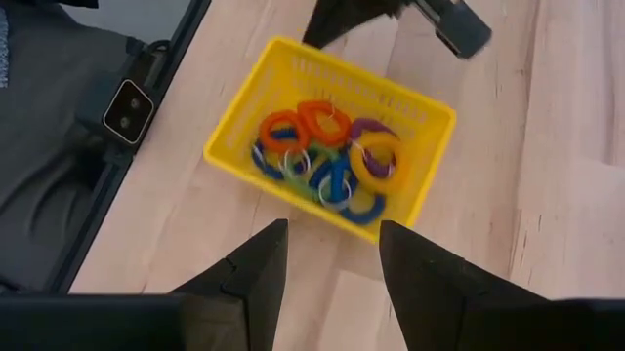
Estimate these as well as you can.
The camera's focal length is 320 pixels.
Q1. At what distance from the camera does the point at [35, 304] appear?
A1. 3.4 cm

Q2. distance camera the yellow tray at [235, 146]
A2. 25.7 cm

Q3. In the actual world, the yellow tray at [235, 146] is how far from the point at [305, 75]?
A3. 8.4 cm

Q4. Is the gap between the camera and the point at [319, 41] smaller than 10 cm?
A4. no

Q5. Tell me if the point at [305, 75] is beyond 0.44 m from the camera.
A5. no

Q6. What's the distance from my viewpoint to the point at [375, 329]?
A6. 24.3 cm

